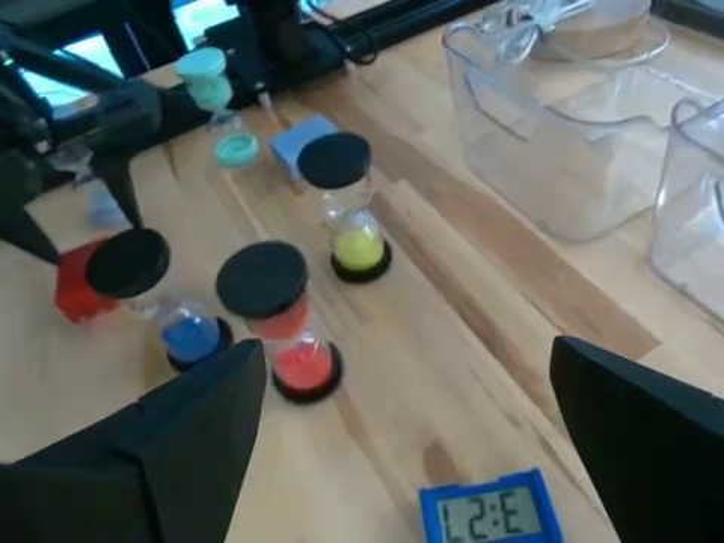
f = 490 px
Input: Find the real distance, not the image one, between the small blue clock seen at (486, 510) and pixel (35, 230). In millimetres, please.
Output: 355 millimetres.
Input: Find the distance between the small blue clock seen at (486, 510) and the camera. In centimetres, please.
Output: 23.6 centimetres.
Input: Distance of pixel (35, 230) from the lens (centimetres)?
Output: 35.8 centimetres.
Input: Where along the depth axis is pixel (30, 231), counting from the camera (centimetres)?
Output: 35.3 centimetres.
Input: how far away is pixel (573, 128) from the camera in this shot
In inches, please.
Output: 10.6 inches.
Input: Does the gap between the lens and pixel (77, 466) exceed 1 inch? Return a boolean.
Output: True
